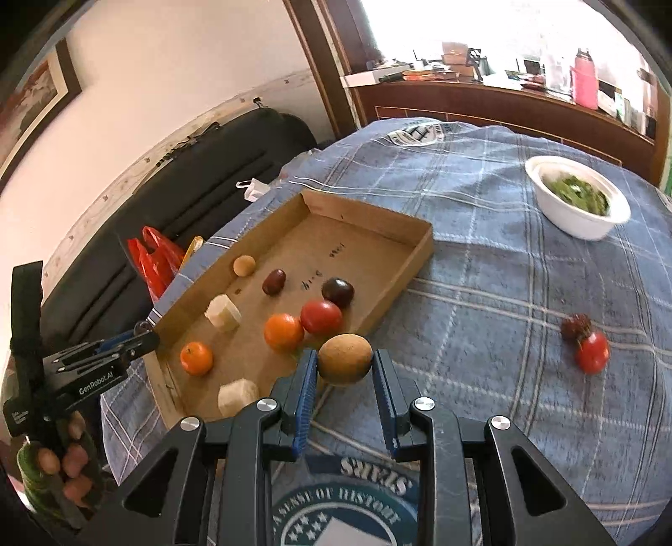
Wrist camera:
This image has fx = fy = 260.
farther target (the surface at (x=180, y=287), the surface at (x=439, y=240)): surface at (x=180, y=287)
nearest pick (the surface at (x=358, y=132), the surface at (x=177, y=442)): surface at (x=177, y=442)
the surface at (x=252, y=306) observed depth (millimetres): 274
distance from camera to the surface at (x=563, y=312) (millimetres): 166
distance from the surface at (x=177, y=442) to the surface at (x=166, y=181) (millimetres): 1213
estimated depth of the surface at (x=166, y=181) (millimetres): 875
